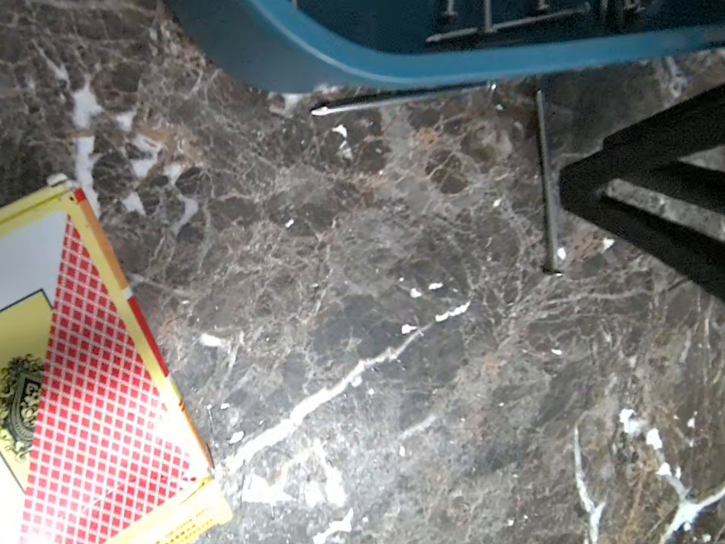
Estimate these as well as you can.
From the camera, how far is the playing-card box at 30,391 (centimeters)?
11.8 centimeters
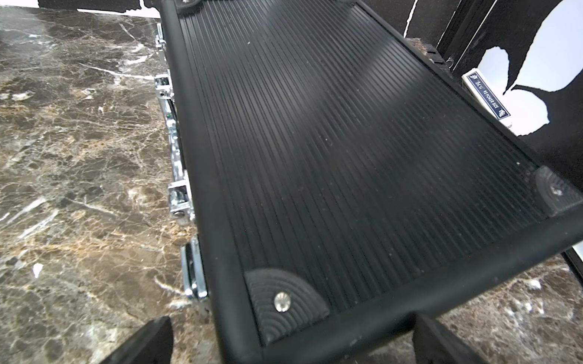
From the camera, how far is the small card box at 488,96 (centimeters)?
29.6 centimeters
